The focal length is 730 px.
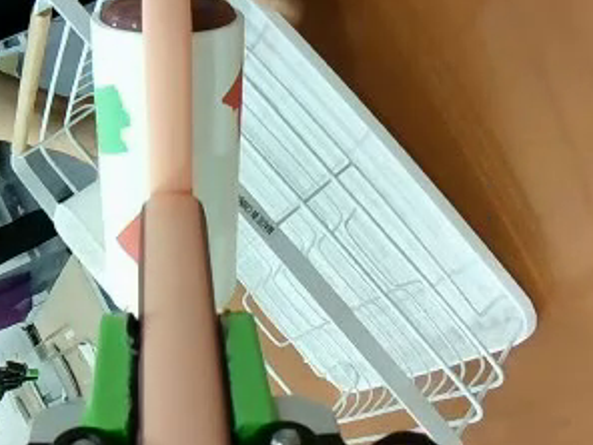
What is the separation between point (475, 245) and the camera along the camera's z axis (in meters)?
0.537

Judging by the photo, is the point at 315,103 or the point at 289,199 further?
the point at 289,199

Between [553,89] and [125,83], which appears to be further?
[553,89]

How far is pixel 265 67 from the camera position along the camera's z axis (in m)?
0.643

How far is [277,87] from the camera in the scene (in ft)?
2.115

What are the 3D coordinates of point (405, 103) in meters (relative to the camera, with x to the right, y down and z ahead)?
(0.087, -0.093, 0.566)

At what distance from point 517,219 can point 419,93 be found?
0.122 metres

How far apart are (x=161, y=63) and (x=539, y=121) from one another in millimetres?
355

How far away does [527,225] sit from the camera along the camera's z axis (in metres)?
0.513

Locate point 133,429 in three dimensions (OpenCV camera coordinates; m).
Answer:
(-0.028, 0.037, 0.123)

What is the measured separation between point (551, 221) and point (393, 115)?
0.526ft

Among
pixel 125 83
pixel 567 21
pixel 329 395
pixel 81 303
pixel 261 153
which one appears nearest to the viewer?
pixel 125 83

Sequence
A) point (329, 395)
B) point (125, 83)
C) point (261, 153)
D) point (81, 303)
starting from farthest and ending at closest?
1. point (81, 303)
2. point (329, 395)
3. point (261, 153)
4. point (125, 83)

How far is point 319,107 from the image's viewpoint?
1.999 feet

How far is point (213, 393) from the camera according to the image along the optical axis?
0.127 metres

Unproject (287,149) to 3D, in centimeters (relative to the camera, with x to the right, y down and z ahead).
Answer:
(-0.8, -6.8, 68.1)

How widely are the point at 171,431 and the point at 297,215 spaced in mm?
602

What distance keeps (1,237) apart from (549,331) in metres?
3.900

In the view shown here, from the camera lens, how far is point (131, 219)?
0.204 metres

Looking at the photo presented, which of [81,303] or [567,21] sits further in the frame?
[81,303]

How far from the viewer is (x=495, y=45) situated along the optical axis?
47.2cm

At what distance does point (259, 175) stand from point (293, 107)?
0.118 metres

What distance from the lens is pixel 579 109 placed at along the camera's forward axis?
43.9 centimetres
